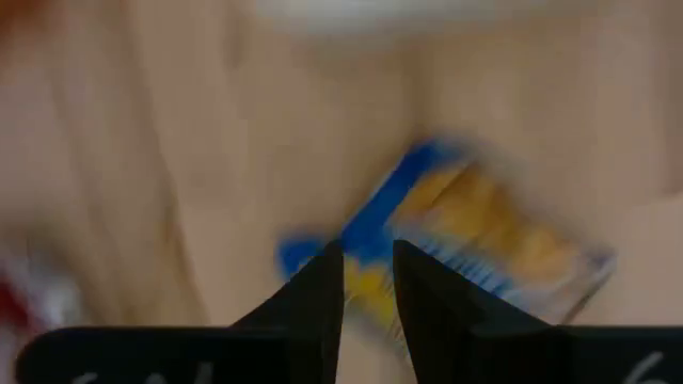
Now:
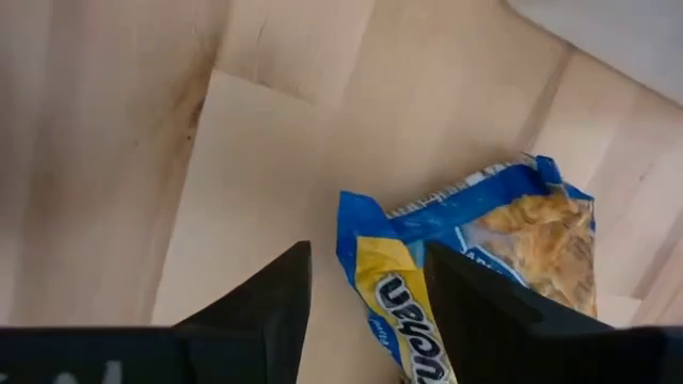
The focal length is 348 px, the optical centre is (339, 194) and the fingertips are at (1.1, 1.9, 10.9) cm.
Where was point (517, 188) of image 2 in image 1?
[415, 170]
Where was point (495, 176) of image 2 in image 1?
[397, 171]
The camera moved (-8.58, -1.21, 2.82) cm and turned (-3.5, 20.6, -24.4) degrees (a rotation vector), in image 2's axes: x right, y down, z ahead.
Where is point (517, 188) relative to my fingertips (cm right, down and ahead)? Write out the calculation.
Same point in image 1: (415, 170)
Lens distortion: small
Without the rotation = (415, 170) rotated by (3.5, -20.6, 24.4) degrees = (300, 156)
Shift in x = 300 - 517 = -217 px
Pixels from centre = 300 - 339 = -39 px
Depth = (focal length * move right - pixels from centre * move ahead) / shift = (348 * (-8.58) - (-39) * 2.82) / (-217) = (-2985.84 - (-109.98)) / (-217) = -2875.86 / (-217) = 13.3 cm
Right of the camera = (x - centre x) * depth / focal length = (517 - 339) * 13.3 / 348 = 6.8 cm
Down from the camera = (y - centre y) * depth / focal length = (188 - 194) * 13.3 / 348 = -0.2 cm
From the fingertips = (right, down, depth) - fingertips = (6.8, -0.2, 13.3) - (1.1, 1.9, 10.9) = (5.7, -2.1, 2.4) cm
Would closing now pinch that exact spot? no
